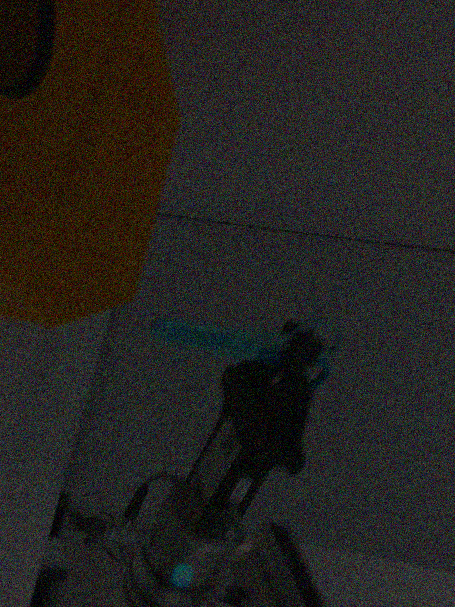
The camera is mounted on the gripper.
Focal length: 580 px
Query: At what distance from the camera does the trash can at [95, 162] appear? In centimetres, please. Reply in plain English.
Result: It's about 34.3 cm away.
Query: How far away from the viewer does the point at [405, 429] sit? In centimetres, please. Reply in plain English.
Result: Close to 70.0 cm.
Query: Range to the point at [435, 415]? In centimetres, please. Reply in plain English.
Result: Its depth is about 70.0 cm.
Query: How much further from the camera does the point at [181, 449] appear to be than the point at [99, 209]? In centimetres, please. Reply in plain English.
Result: by 24.6 cm
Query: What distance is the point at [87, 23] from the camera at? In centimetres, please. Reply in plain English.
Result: I'd estimate 39.1 cm.
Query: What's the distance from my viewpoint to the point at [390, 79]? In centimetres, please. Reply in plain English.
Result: It's 51.4 cm away.
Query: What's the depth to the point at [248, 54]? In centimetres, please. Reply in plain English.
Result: Its depth is about 52.0 cm.
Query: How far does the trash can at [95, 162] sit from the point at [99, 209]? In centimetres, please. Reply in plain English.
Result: They're about 13.9 cm apart.
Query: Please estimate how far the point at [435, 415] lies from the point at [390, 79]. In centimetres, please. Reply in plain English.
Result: I'd say 39.7 cm.
